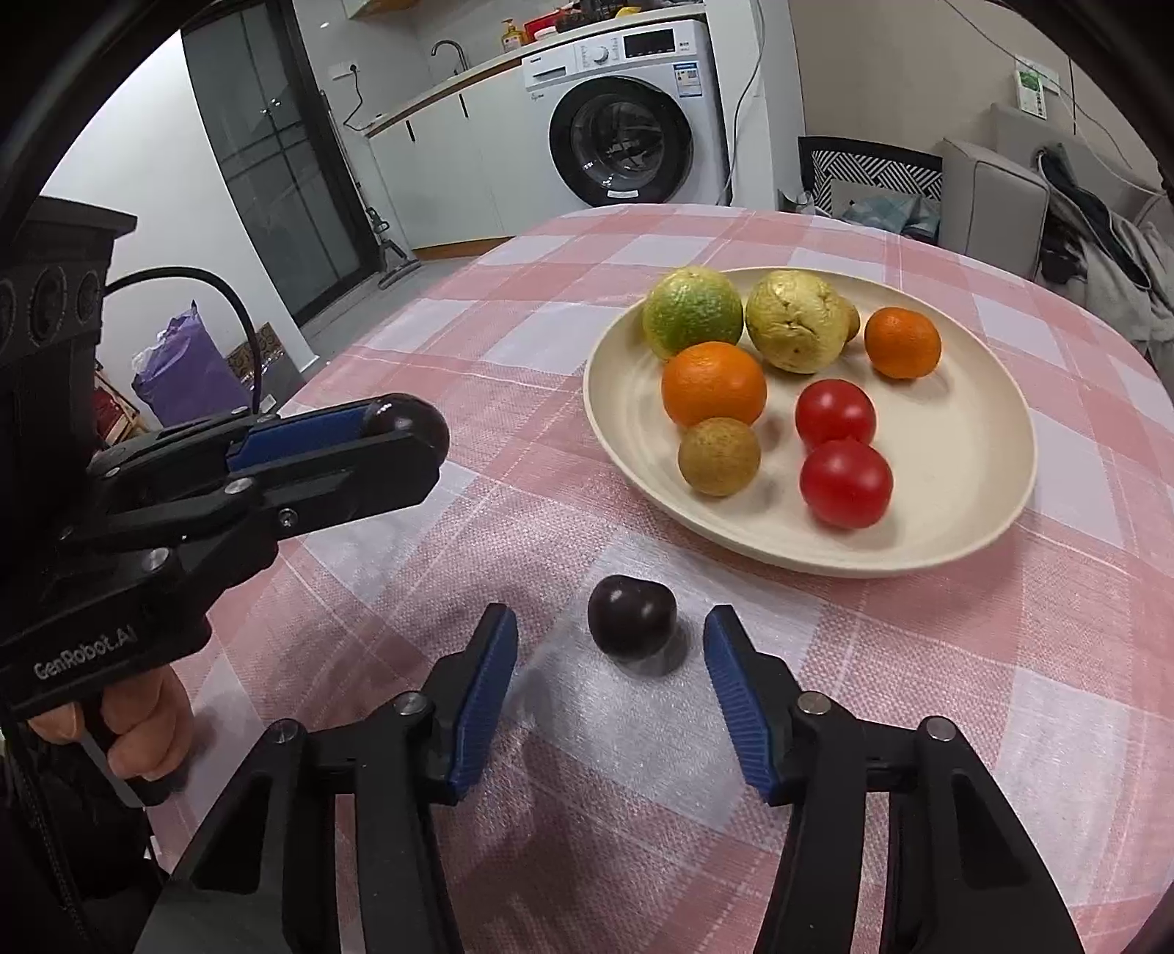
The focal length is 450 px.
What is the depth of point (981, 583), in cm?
11.4
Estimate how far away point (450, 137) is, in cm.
130.9
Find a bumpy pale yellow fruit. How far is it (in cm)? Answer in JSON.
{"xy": [797, 321], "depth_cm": 16.0}
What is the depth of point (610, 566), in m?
0.152
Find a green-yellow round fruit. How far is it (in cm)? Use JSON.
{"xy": [693, 309], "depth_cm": 17.4}
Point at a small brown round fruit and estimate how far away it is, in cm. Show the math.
Pixel: (720, 454)
Edge pixels: (677, 458), (760, 458)
Apparent size = 760 - 677 = 83 px
Actual size ≈ 2.8 cm
Distance from the camera = focal length × actual size / apparent size = 450 × 2.8 / 83 = 15.2 cm
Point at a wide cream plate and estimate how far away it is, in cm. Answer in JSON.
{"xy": [975, 469], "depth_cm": 13.7}
